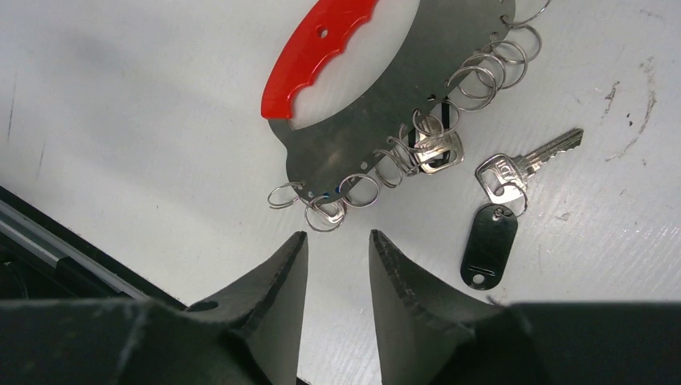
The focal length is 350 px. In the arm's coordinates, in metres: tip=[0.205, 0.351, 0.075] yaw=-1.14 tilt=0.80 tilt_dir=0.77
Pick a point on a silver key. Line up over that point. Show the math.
Silver key: pixel (514, 170)
Where the gripper would land: (371, 213)
Error right in the image ≈ 0.075 m
Error up in the image ≈ 0.026 m
Image right, in the arm's axes = (cos(yaw), sin(yaw)) = (cos(-1.14), sin(-1.14)) = (0.418, -0.909)
Image up, in the arm's axes = (-sin(yaw), cos(yaw)) = (0.909, 0.418)
Move = error right × image right + error up × image up = 0.075 × (0.418, -0.909) + 0.026 × (0.909, 0.418) = (0.055, -0.057) m
Target = tip + move = (0.205, 0.351) + (0.055, -0.057) = (0.260, 0.294) m
Length of the move = √(0.055² + (-0.057)²) = 0.079 m
Lined up already (within 0.02 m)? 0.079 ≥ 0.02, so no
